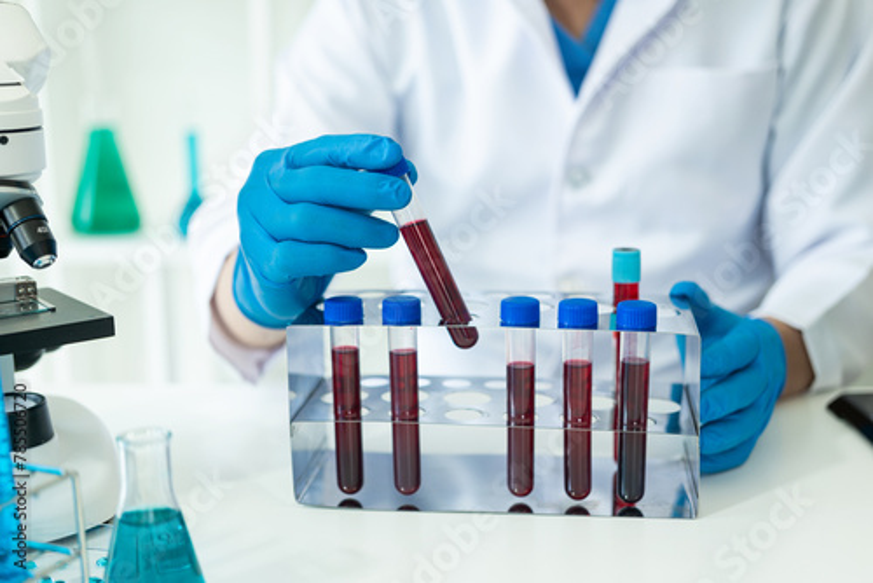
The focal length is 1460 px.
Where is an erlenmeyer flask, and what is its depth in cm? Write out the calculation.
Location: (105, 189)
Endpoints: (100, 128), (107, 233)
Size in pixels = √((107 − 100)² + (233 − 128)²) = 105 px
True size ≈ 11.9 cm
Depth = focal length × true size / size in pixels = 1460 × 11.9 / 105 = 165.5 cm
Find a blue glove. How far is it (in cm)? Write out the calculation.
Location: (311, 220)
Endpoints: (240, 308), (379, 137)
Size in pixels = √((379 − 240)² + (308 − 137)²) = 220 px
True size ≈ 13.3 cm
Depth = focal length × true size / size in pixels = 1460 × 13.3 / 220 = 88.3 cm
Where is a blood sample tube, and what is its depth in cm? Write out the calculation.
Location: (620, 295)
Endpoints: (615, 458), (627, 248)
Size in pixels = √((627 − 615)² + (458 − 248)²) = 210 px
True size ≈ 12.6 cm
Depth = focal length × true size / size in pixels = 1460 × 12.6 / 210 = 87.6 cm
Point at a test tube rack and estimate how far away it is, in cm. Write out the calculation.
Location: (482, 414)
Endpoints: (290, 411), (699, 425)
Size in pixels = √((699 − 290)² + (425 − 411)²) = 409 px
True size ≈ 24.6 cm
Depth = focal length × true size / size in pixels = 1460 × 24.6 / 409 = 87.8 cm
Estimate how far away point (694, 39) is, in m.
1.111
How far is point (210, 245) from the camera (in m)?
1.080
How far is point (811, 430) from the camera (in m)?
0.975
